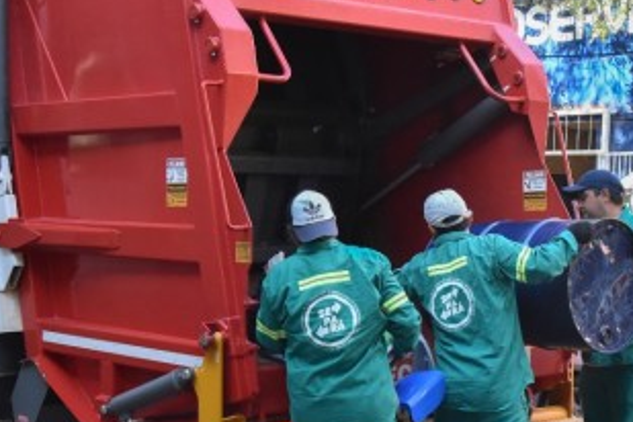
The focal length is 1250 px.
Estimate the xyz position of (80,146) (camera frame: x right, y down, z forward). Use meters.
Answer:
(-1.07, -0.29, 5.61)

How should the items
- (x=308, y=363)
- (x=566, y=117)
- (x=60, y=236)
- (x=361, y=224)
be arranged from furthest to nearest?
1. (x=566, y=117)
2. (x=361, y=224)
3. (x=60, y=236)
4. (x=308, y=363)

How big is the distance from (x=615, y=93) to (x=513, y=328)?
12146mm

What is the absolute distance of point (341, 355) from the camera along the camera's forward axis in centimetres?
457

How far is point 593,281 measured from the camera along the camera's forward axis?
5.39m

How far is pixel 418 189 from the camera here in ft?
21.9

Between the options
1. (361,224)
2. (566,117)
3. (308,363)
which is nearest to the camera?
(308,363)

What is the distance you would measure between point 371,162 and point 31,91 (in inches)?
76.7

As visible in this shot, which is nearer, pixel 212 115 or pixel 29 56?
pixel 212 115

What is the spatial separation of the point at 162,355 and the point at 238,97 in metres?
1.15

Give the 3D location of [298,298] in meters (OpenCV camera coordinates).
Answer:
(-0.07, 0.32, 4.60)

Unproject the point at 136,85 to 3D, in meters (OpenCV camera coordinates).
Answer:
(-0.76, -0.53, 5.26)

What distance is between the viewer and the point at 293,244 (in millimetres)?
6504

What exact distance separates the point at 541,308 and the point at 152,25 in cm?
200

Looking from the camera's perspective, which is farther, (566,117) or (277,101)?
(566,117)

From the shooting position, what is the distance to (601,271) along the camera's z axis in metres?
5.43

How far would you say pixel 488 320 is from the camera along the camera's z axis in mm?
5020

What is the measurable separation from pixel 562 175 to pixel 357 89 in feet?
3.86

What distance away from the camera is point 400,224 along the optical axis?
266 inches

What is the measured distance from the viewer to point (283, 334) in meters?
4.69

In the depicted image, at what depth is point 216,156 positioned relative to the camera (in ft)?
16.0

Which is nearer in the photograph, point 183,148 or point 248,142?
point 183,148

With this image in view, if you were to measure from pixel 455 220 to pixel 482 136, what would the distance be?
137cm
